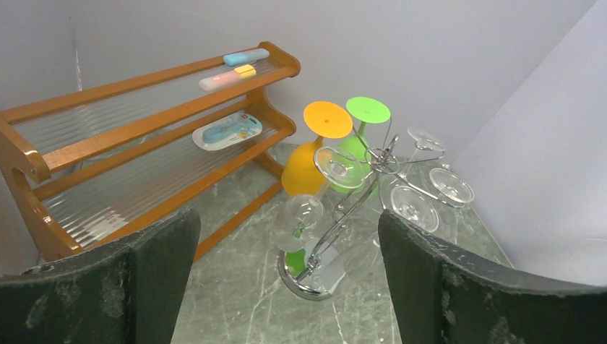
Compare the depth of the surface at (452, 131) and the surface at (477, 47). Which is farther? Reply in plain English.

That would be the surface at (452, 131).

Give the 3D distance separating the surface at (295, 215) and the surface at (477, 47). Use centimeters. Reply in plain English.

Straight line: 74.3 cm.

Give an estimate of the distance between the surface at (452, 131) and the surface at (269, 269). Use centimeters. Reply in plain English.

Somewhere around 79.8 cm.

